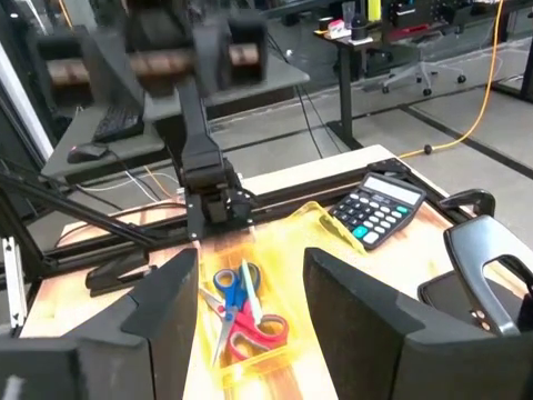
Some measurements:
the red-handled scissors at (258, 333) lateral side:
right
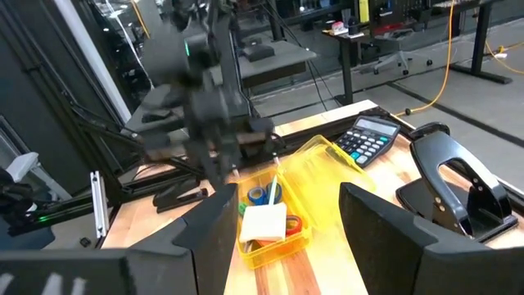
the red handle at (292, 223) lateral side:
right
